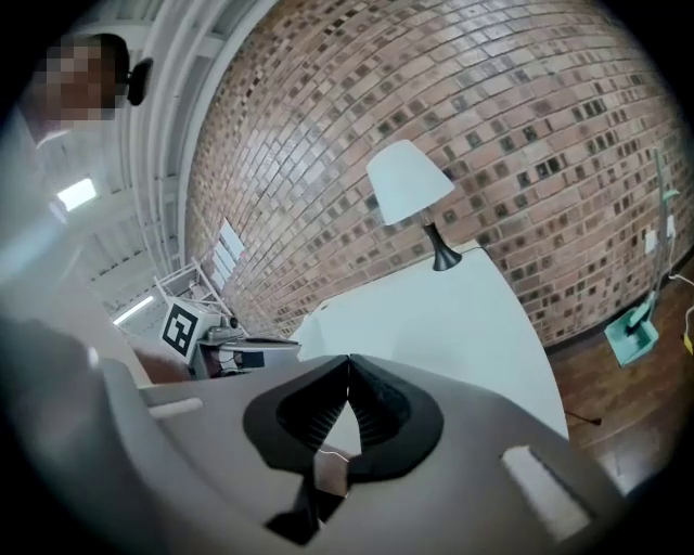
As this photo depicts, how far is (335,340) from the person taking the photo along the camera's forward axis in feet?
1.542

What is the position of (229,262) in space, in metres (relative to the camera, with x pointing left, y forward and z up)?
(1.104, 1.325, 0.118)

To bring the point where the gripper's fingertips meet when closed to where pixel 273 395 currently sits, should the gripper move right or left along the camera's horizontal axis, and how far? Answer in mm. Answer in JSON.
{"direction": "left", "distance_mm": 24}

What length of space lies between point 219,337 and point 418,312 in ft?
1.248

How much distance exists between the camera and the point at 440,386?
62 mm

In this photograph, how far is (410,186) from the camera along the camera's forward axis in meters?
0.336

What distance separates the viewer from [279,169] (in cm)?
67.1

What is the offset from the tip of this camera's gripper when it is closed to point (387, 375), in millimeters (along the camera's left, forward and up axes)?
(-27, -31, 1)

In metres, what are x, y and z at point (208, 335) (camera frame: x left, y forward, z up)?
(0.172, 0.159, -0.074)

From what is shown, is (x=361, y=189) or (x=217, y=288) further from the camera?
(x=217, y=288)

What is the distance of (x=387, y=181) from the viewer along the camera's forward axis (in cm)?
36.3

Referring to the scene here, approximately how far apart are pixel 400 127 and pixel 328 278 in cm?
72.7

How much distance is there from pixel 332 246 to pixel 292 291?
1.620ft

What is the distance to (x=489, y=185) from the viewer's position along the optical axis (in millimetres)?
382

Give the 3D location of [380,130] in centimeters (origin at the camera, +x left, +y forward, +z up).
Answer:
(-10.9, 44.3, 49.3)

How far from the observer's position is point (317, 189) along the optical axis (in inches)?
25.47

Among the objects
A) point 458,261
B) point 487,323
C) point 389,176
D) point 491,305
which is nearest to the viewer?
point 487,323

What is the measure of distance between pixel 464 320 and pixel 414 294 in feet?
0.615

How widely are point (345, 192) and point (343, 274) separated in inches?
15.06

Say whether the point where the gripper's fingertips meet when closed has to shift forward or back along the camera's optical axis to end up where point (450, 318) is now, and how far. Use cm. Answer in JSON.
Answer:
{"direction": "forward", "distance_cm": 17.4}

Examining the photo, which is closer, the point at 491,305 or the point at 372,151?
the point at 491,305

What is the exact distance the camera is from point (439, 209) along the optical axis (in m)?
0.493

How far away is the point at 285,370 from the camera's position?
0.078m

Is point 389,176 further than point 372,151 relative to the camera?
No

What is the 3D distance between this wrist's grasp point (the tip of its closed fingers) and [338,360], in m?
0.011

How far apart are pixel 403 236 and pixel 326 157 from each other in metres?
0.436

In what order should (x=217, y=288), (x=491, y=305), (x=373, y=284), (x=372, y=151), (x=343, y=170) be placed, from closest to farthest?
1. (x=491, y=305)
2. (x=372, y=151)
3. (x=343, y=170)
4. (x=373, y=284)
5. (x=217, y=288)
